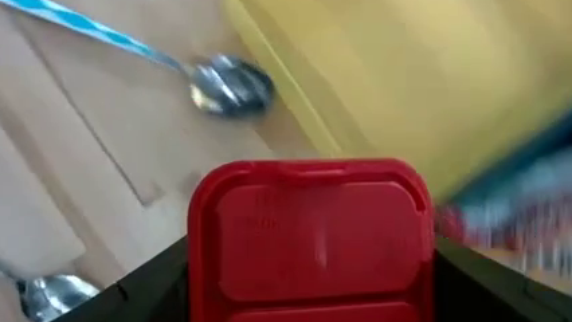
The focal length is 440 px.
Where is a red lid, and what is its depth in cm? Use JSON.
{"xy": [310, 232], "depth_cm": 7.9}
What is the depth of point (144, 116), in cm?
28.5
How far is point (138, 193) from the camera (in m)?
0.280
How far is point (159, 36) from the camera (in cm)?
29.0
